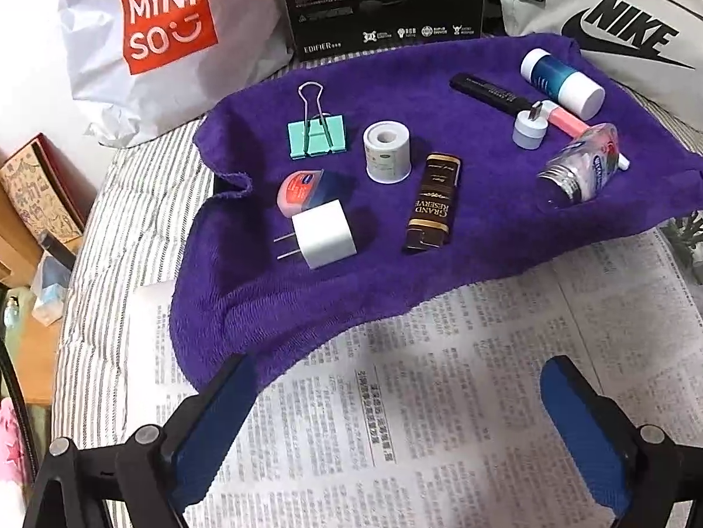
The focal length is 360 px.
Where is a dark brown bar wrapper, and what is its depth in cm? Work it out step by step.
Position in the image: (433, 203)
Endpoints: (415, 200), (455, 208)
Size in pixels = sqrt((455 - 415)**2 + (208 - 200)**2) = 41 px
Real size ~ 2.4 cm
Depth = focal length * real size / size in pixels = 360 * 2.4 / 41 = 21.1 cm
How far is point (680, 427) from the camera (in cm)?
14.0
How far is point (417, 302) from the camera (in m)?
0.189
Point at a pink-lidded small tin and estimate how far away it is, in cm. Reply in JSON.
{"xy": [300, 191], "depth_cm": 20.9}
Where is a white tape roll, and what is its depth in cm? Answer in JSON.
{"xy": [386, 151], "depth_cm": 21.2}
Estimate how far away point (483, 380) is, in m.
0.170
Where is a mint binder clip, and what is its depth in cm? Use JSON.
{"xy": [316, 134], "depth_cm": 24.6}
